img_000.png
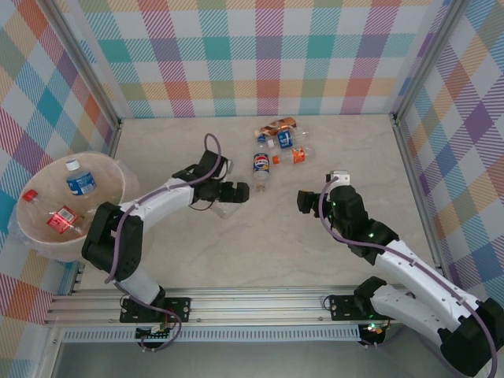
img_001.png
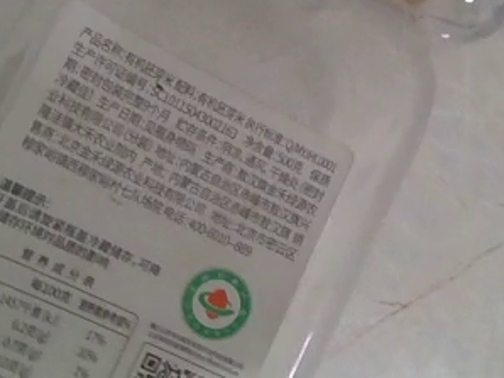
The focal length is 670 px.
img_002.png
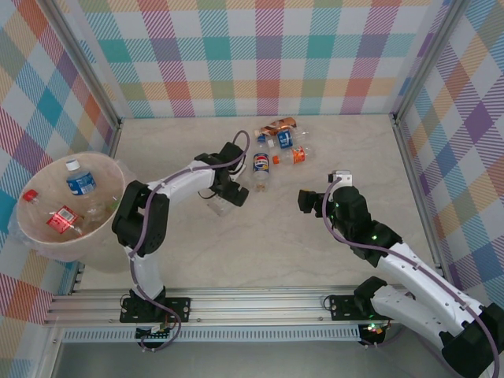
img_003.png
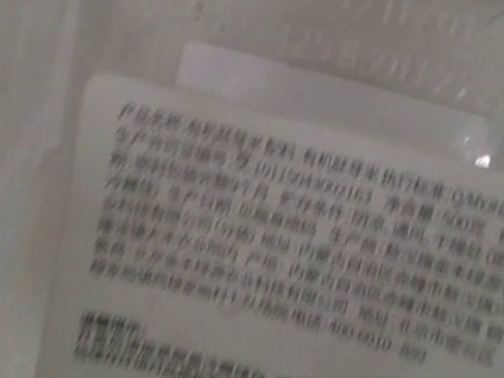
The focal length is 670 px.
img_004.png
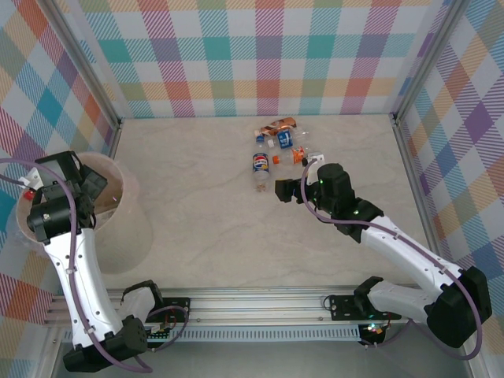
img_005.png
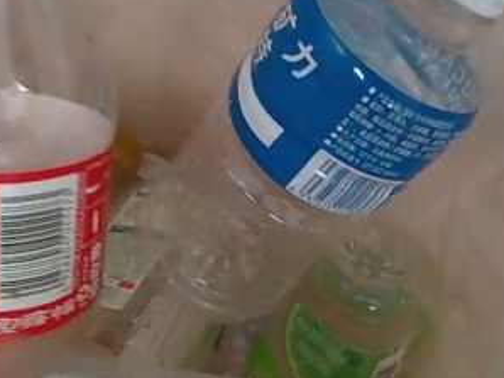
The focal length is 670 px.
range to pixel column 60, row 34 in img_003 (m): 0.133
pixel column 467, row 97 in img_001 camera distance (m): 0.194
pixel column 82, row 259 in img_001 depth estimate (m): 0.113
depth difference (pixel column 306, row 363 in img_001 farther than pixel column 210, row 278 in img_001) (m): 0.063
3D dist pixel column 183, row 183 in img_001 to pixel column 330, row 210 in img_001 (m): 0.028
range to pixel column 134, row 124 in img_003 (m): 0.082
